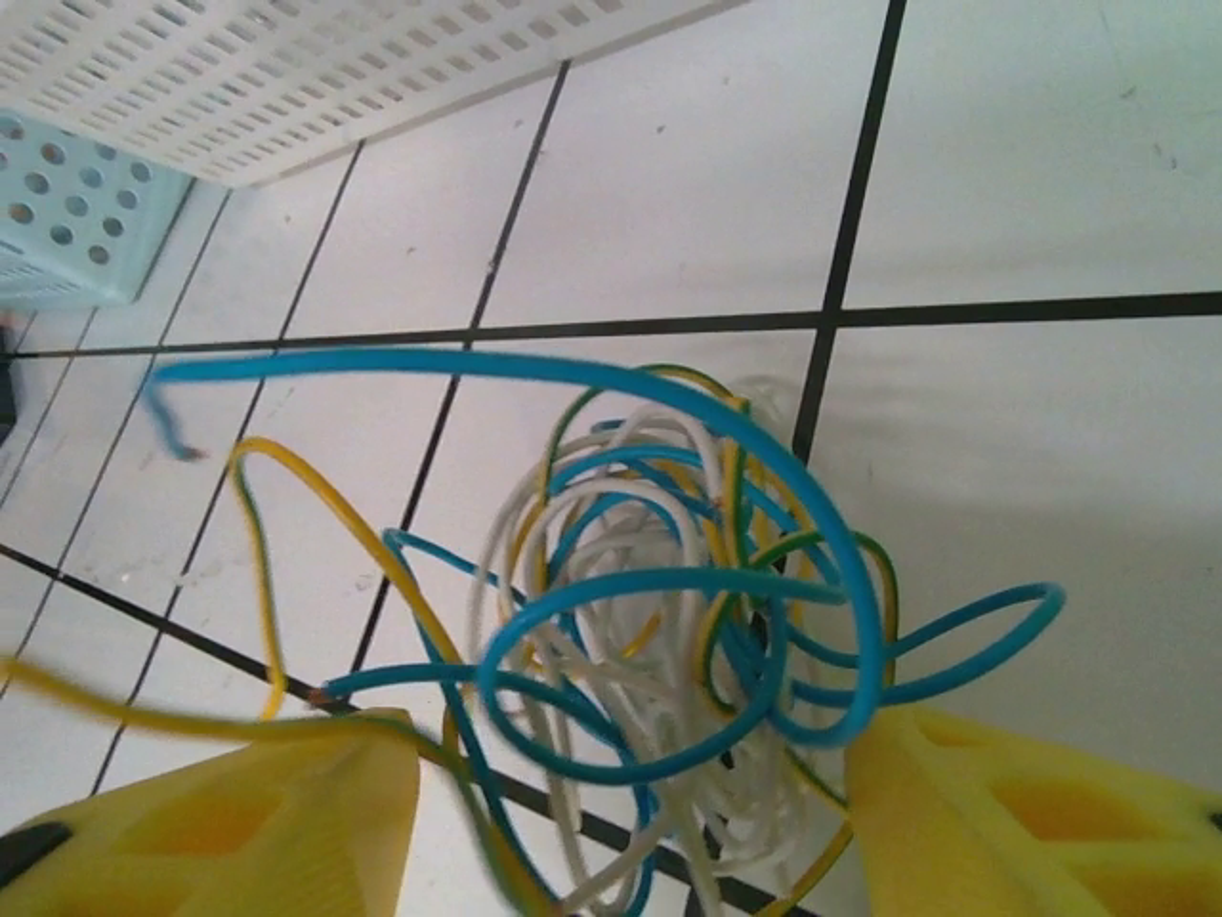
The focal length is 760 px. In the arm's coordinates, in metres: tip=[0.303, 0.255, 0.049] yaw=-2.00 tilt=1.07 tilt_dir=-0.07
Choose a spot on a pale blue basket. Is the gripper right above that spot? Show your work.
Pale blue basket: at (90, 209)
Where the gripper would land: (709, 762)
Gap right in the picture ≈ -0.271 m
Gap up in the picture ≈ 0.251 m
Picture right, in the arm's axes = (cos(yaw), sin(yaw)) = (cos(-2.00), sin(-2.00)) = (-0.416, -0.909)
Picture up, in the arm's axes = (-sin(yaw), cos(yaw)) = (0.909, -0.416)
Move = gap right × picture right + gap up × picture up = -0.271 × (-0.416, -0.909) + 0.251 × (0.909, -0.416) = (0.341, 0.142) m
New position = tip + move = (0.303, 0.255) + (0.341, 0.142) = (0.644, 0.397) m
Length of the move = √(0.341² + 0.142²) = 0.369 m
Lined up (within 0.02 m)? 0.369 ≥ 0.02, so no
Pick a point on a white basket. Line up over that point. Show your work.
White basket: at (226, 90)
Where the gripper would land: (709, 762)
Gap right in the picture ≈ -0.131 m
Gap up in the picture ≈ 0.206 m
Picture right, in the arm's axes = (cos(yaw), sin(yaw)) = (cos(-2.00), sin(-2.00)) = (-0.416, -0.909)
Picture up, in the arm's axes = (-sin(yaw), cos(yaw)) = (0.909, -0.416)
Move = gap right × picture right + gap up × picture up = -0.131 × (-0.416, -0.909) + 0.206 × (0.909, -0.416) = (0.242, 0.033) m
New position = tip + move = (0.303, 0.255) + (0.242, 0.033) = (0.545, 0.288) m
Length of the move = √(0.242² + 0.033²) = 0.244 m
Lined up before moving (within 0.02 m)? 0.244 ≥ 0.02, so no
